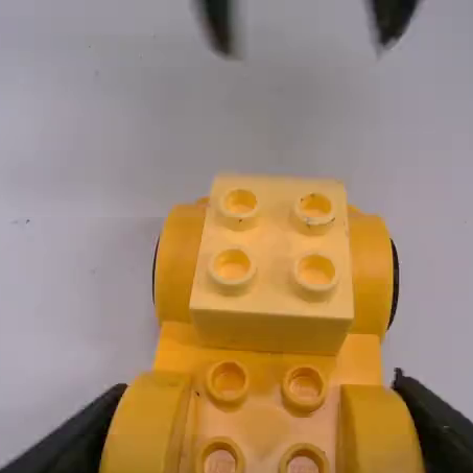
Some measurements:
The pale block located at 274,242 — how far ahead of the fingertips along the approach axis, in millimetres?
9
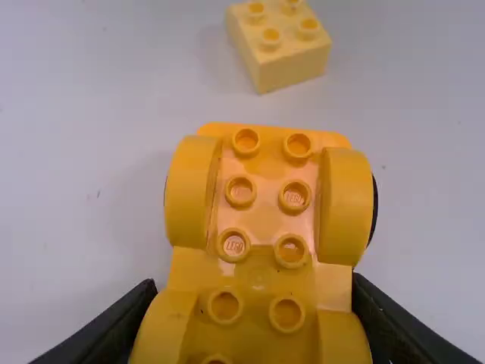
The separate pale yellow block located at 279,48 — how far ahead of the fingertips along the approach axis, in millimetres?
57
